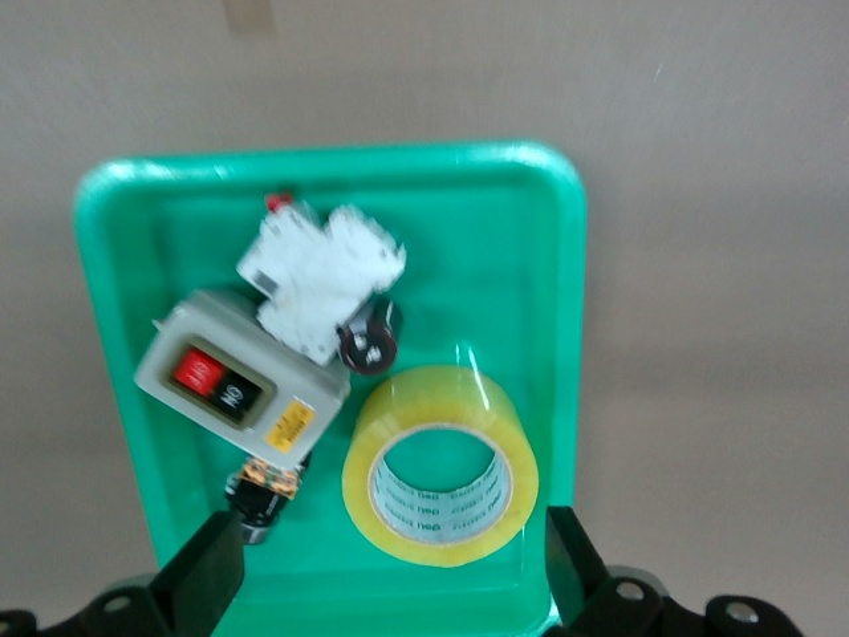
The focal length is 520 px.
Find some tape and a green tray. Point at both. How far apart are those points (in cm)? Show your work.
Tape: at (441, 527), depth: about 31.6 cm
Green tray: at (487, 218), depth: about 28.9 cm
Difference across the image: about 18.6 cm
Depth difference = 31.6 - 28.9 = 2.7 cm
Straight-line distance = sqrt(difference across the image^2 + depth difference^2) = sqrt(18.6^2 + 2.7^2) = 18.8 cm
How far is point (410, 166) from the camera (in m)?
0.263
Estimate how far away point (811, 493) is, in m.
0.355
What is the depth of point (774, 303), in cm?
31.1
